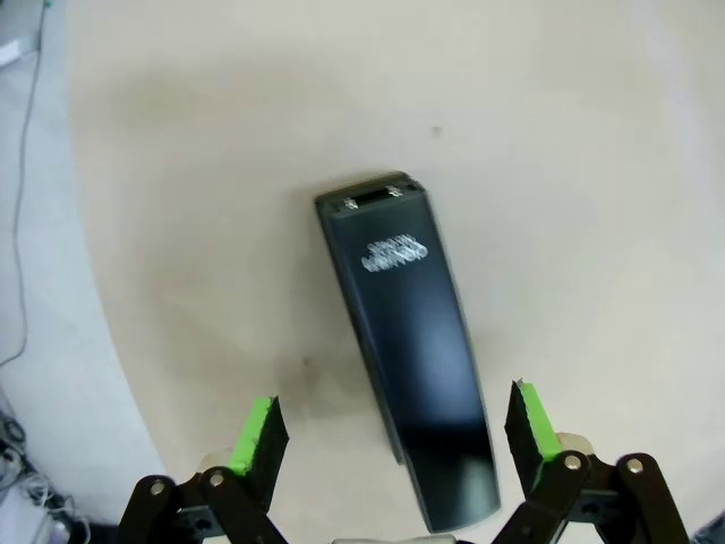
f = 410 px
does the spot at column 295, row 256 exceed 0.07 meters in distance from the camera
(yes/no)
yes

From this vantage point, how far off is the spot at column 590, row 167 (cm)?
14.8 centimeters

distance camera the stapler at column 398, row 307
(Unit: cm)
10.9 centimeters

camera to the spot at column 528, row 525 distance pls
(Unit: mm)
69 millimeters

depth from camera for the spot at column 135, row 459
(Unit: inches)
45.6 inches

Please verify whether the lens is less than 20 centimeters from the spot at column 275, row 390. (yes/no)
yes

